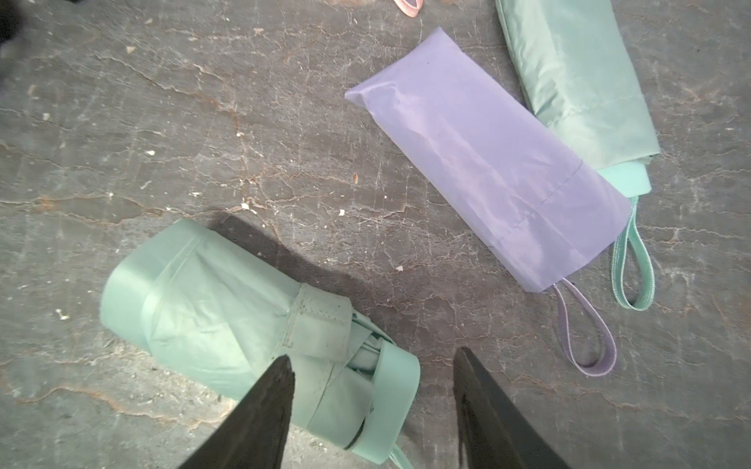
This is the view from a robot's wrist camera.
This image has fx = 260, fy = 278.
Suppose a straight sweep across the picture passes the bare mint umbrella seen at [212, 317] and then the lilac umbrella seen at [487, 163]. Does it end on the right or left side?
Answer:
right
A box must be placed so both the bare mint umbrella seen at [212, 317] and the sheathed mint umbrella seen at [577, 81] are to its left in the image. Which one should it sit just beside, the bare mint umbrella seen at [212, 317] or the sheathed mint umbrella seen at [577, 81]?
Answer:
the sheathed mint umbrella
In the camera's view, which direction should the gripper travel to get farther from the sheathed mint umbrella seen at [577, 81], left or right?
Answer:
left
